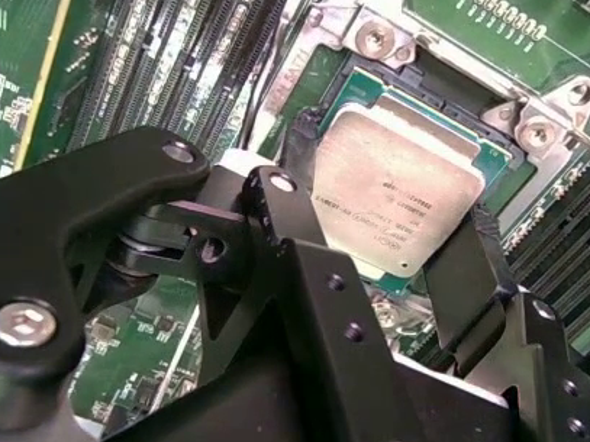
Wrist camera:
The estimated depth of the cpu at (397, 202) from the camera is 5.7 inches.
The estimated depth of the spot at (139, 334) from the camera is 7.6 inches.
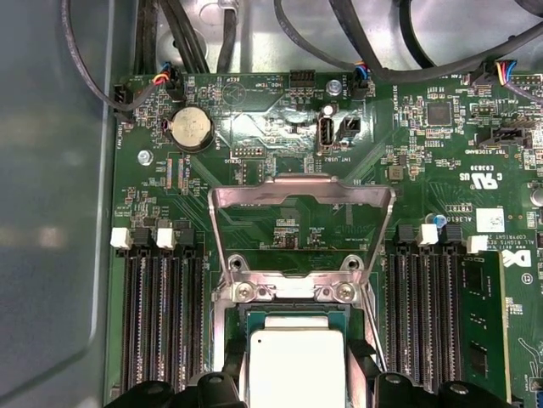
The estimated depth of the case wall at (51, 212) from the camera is 5.0 inches.
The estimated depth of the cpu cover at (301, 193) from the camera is 6.4 inches.
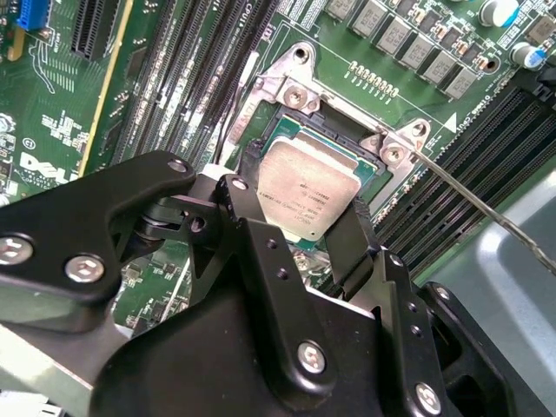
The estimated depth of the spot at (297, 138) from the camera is 5.4 inches.
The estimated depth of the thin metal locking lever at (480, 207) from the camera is 4.1 inches.
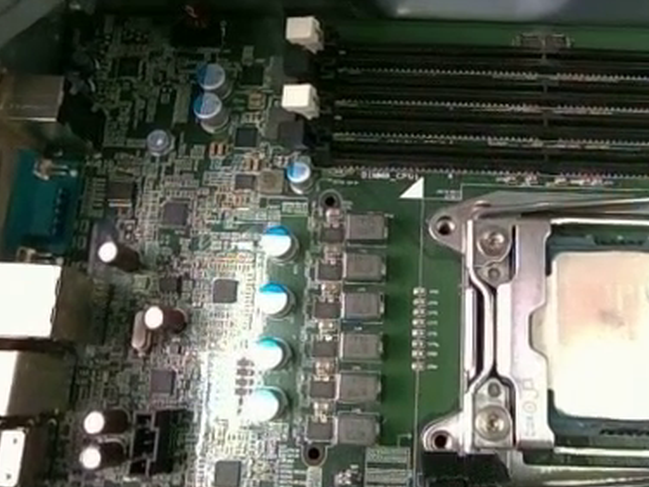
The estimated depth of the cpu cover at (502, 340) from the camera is 6.8 inches.
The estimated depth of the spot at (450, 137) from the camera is 7.5 inches.
